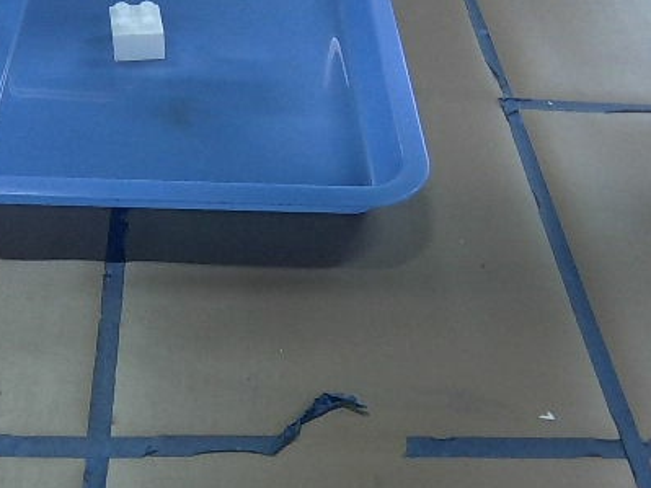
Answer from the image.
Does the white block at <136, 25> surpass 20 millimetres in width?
Yes.
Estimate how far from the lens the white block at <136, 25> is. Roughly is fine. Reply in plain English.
The camera is separated from the white block at <136, 25> by 479 millimetres.
